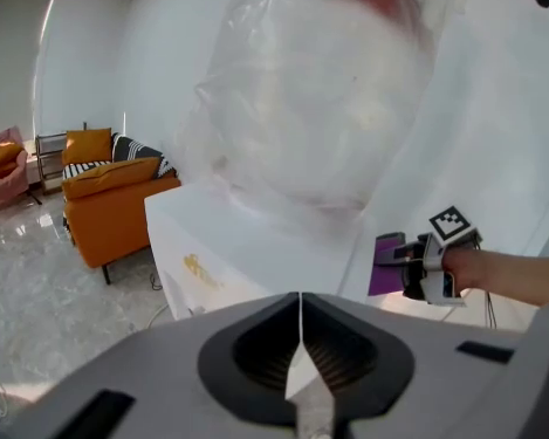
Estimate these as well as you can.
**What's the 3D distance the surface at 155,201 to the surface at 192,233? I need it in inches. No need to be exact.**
4

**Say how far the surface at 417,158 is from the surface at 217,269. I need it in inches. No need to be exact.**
24

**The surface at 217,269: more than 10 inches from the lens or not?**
No

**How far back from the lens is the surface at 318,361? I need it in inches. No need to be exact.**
4

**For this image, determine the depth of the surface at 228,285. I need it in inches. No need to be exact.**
6

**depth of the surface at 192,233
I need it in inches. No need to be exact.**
7

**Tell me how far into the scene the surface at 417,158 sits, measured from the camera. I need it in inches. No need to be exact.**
17

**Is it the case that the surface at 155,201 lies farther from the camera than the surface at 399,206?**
No

